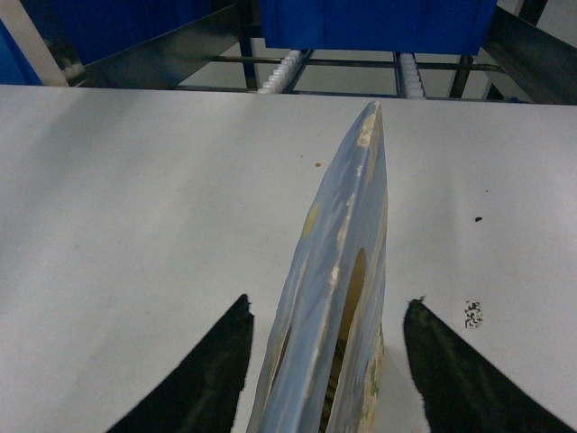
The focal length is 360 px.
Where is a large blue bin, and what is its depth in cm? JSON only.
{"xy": [429, 36], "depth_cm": 69.2}
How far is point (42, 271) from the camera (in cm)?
25.6
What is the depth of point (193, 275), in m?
0.244
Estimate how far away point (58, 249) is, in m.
0.269
